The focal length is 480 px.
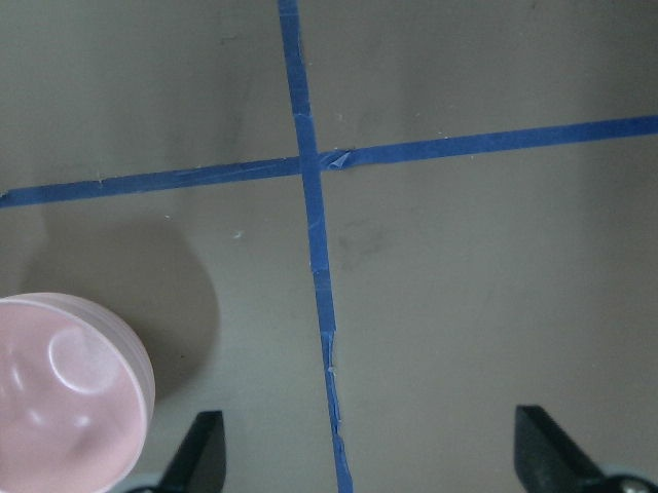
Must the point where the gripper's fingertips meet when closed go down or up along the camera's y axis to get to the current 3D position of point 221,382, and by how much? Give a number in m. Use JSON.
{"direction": "down", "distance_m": 0.026}

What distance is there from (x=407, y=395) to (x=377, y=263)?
0.288 ft

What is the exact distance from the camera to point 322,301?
0.280 m

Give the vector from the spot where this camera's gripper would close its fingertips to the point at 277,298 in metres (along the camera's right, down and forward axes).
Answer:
(-0.043, -0.028, 0.120)

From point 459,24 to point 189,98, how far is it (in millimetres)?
144

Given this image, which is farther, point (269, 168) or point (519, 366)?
point (519, 366)

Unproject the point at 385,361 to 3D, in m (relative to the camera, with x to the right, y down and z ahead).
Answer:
(0.033, 0.068, 0.289)

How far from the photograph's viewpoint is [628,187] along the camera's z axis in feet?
0.847

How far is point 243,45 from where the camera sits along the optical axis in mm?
245

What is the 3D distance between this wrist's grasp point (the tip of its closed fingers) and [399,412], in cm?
14.8

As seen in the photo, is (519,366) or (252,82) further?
(519,366)

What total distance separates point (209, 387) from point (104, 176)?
5.54 inches

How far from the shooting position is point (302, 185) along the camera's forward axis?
263mm

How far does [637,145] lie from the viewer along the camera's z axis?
0.829 feet

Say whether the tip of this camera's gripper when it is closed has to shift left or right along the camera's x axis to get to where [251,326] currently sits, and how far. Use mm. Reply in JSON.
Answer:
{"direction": "left", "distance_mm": 59}

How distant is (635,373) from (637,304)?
1.74 inches

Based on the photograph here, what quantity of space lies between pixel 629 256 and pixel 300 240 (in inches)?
7.29

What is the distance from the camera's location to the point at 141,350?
0.865ft

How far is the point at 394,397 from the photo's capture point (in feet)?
0.968

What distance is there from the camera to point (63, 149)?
0.262 metres

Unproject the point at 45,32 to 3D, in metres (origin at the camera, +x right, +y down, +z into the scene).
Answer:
(-0.148, -0.112, 0.246)

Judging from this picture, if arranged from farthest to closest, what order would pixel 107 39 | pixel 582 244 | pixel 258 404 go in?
pixel 258 404
pixel 582 244
pixel 107 39

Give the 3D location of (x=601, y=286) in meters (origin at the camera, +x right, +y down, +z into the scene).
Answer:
(0.155, 0.022, 0.272)

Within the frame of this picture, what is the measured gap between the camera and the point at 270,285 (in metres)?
0.279

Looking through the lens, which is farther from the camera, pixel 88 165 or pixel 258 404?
pixel 258 404

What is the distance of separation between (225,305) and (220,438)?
14.6 cm

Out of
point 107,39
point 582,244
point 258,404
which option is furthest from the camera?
point 258,404
